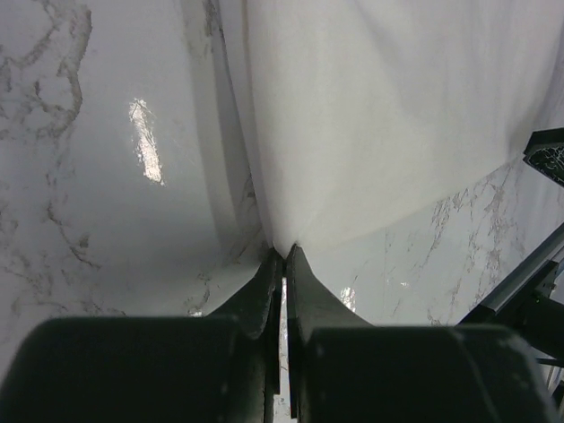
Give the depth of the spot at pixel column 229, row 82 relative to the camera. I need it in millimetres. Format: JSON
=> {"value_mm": 117}
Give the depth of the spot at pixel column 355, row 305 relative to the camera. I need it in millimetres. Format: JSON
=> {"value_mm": 204}
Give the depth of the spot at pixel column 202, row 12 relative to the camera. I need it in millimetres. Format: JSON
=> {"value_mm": 106}
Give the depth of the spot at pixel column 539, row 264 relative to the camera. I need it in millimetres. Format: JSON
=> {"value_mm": 444}
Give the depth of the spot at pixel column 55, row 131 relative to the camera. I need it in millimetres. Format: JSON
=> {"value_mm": 92}
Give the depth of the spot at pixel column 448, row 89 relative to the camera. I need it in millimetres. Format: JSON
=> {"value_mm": 200}
